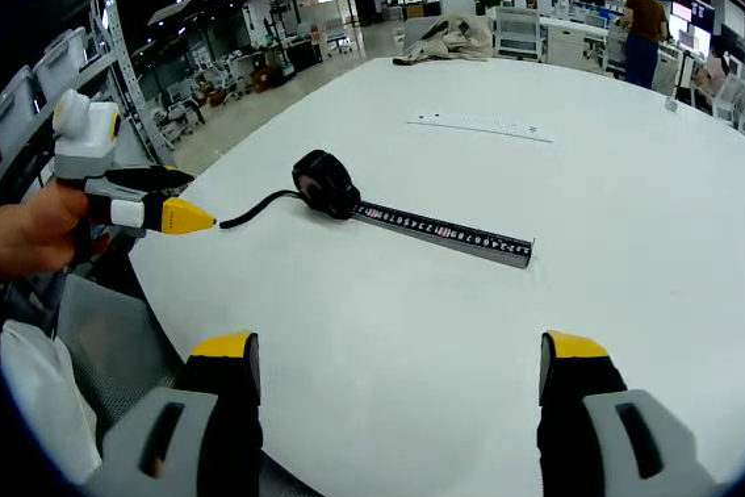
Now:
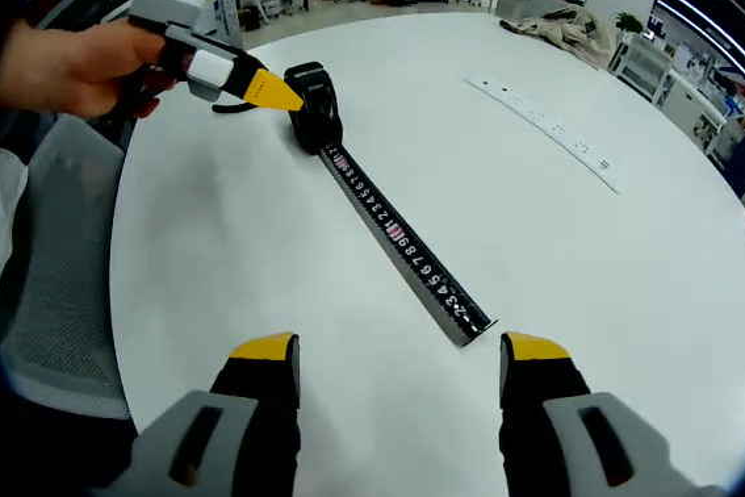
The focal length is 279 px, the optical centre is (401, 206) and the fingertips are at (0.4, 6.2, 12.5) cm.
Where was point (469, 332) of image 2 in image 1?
[525, 254]
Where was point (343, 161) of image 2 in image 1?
[374, 211]
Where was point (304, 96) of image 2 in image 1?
[326, 178]
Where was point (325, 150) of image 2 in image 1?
[355, 211]
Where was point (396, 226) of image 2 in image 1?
[442, 228]
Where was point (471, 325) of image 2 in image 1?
[523, 250]
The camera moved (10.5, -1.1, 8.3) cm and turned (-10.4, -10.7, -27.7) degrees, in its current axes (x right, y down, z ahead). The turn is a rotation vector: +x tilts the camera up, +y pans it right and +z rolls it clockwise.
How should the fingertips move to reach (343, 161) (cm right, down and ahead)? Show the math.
Match in image 1: (374, 211)
Lens distortion: small
With the camera's turn undone = (374, 211) rotated by (10.4, 10.7, 27.7) degrees = (437, 161)
Shift in x = 437 - 343 = 94 px
Pixels from centre = 437 - 401 = 36 px
Depth = (focal length * move right - pixels from centre * move ahead) / shift = (279 * 10.5 - 36 * 8.3) / 94 = (2929.5 - 298.8) / 94 = 2630.7 / 94 = 28.0 cm
Right of the camera ≈ -6.0 cm
Down from the camera ≈ -4.6 cm
From the fingertips = (right, down, depth) - fingertips = (-6.0, -4.6, 28.0) - (0.4, 6.2, 12.5) = (-6.4, -10.8, 15.5) cm
Between the fingers? no
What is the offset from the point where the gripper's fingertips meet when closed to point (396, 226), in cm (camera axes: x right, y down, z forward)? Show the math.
Match in image 1: (442, 228)
Lens distortion: small
With the camera's turn undone = (442, 228) rotated by (10.4, 10.7, 27.7) degrees = (492, 209)
Shift in x = 492 - 396 = 96 px
Pixels from centre = 492 - 401 = 91 px
Depth = (focal length * move right - pixels from centre * move ahead) / shift = (279 * 10.5 - 91 * 8.3) / 96 = (2929.5 - 755.3) / 96 = 2174.2 / 96 = 22.6 cm
Right of the camera = (x - centre x) * depth / focal length = (396 - 401) * 22.6 / 279 = -0.4 cm
Down from the camera = (y - centre y) * depth / focal length = (226 - 206) * 22.6 / 279 = 1.6 cm
From the fingertips = (right, down, depth) - fingertips = (-0.4, 1.6, 22.6) - (0.4, 6.2, 12.5) = (-0.8, -4.6, 10.1) cm
Between the fingers? no
